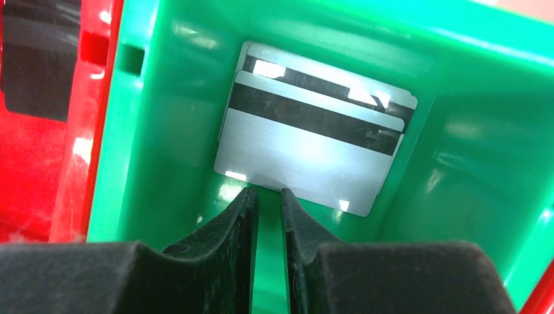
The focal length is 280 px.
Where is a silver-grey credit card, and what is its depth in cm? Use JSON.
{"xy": [316, 121], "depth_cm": 13.9}
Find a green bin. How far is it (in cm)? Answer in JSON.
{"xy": [464, 53], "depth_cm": 6.9}
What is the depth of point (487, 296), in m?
0.030
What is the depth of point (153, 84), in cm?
7.2
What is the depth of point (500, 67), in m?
0.070
